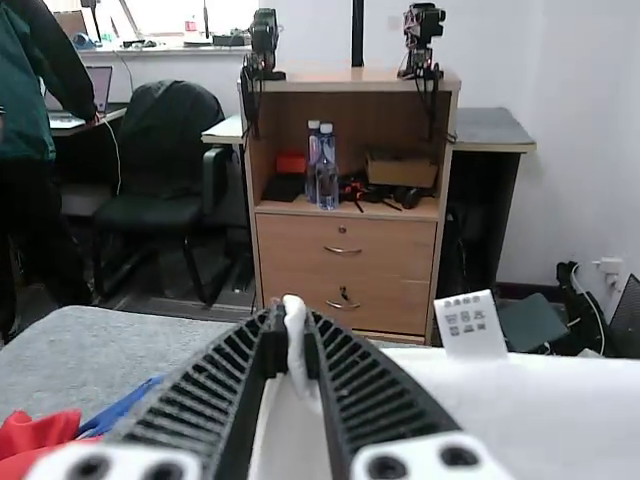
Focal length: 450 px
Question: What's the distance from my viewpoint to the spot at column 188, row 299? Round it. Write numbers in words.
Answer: one hundred eighty-one centimetres

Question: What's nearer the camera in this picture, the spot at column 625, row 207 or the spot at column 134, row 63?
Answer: the spot at column 625, row 207

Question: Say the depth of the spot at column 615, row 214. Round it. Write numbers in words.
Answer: one hundred sixty-three centimetres

